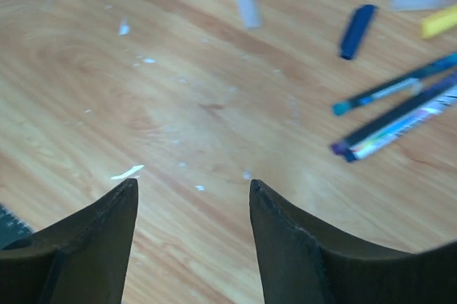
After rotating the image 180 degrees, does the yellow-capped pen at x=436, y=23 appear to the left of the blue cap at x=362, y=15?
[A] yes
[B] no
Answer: A
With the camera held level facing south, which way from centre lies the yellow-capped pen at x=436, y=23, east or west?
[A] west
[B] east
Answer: A
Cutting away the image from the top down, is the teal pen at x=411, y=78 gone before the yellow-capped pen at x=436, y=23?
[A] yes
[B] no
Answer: B
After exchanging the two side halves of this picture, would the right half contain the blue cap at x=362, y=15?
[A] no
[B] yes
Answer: A
